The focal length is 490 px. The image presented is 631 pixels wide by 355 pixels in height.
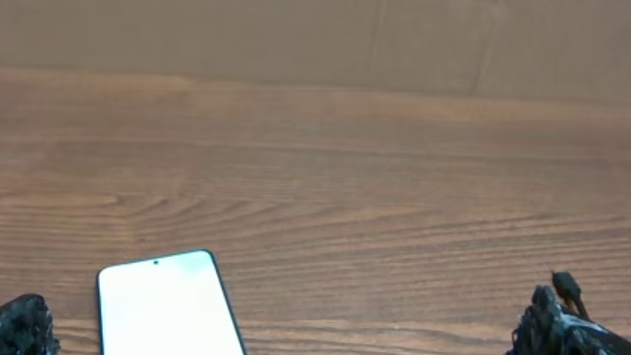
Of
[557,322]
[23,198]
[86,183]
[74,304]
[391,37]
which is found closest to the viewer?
[557,322]

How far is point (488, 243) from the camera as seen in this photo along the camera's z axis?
0.397m

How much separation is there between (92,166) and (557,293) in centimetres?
38.2

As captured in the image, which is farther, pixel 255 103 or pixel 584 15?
pixel 584 15

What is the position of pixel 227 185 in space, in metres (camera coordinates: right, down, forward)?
(-0.076, 0.006, 0.421)

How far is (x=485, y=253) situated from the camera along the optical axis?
0.387 metres

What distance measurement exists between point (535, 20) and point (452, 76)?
11.9 cm

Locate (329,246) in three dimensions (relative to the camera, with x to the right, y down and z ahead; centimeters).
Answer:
(1.0, 5.1, 37.0)

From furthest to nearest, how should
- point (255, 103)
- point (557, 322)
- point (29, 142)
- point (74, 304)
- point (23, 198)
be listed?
point (255, 103)
point (29, 142)
point (23, 198)
point (74, 304)
point (557, 322)

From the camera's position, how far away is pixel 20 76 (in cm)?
55.2

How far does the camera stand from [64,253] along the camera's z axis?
0.333 m

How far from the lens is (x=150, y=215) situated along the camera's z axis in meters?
0.375

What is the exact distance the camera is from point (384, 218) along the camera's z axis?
408 millimetres

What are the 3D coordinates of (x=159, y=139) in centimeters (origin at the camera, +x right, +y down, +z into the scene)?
(-15.2, -3.7, 47.1)

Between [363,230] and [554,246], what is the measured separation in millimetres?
155

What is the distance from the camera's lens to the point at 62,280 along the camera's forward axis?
12.31 inches

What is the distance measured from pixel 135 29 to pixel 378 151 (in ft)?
1.056

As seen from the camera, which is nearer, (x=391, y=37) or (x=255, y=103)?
(x=255, y=103)

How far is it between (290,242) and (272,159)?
4.55 inches

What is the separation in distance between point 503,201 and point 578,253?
74mm

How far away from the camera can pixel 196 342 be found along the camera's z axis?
277mm

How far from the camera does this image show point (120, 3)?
1.793 ft

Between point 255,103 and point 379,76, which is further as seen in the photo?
point 379,76
